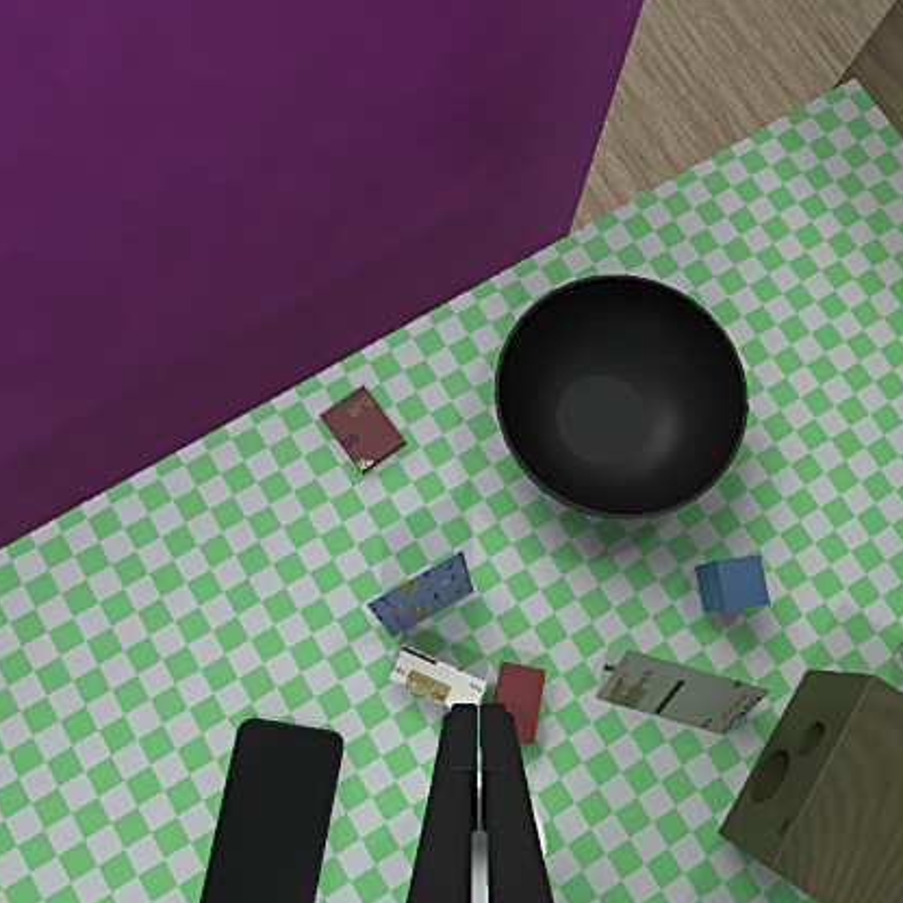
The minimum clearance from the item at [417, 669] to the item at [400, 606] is 0.9 centimeters.
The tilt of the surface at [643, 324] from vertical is 35 degrees.
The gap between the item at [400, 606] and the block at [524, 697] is 5.2 centimeters.
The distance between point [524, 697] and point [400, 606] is 10.9 centimeters.
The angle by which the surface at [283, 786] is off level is 0 degrees.
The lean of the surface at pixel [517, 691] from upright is 90 degrees.
